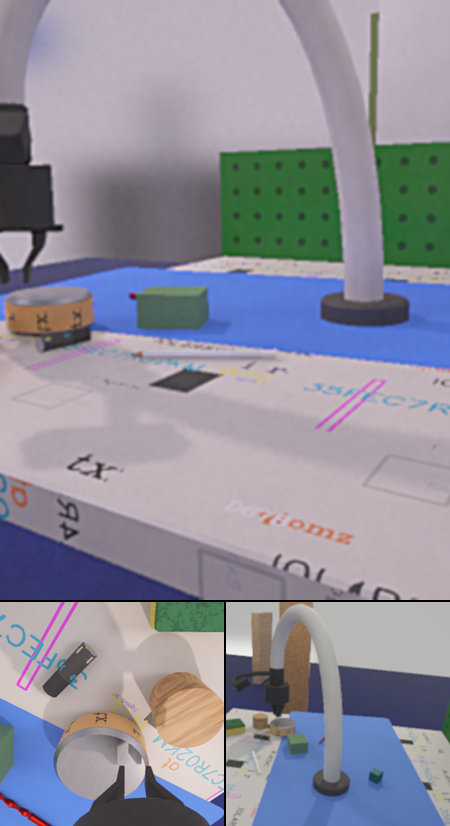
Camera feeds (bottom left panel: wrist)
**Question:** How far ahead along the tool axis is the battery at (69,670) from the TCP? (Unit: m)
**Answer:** 0.031 m.

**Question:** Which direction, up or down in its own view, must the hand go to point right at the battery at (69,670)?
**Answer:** Up.

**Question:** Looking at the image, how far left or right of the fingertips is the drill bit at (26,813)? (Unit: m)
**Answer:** 0.130 m left.

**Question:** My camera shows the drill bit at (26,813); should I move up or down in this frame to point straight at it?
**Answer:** Down.

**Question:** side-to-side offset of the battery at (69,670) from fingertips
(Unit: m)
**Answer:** 0.050 m left.

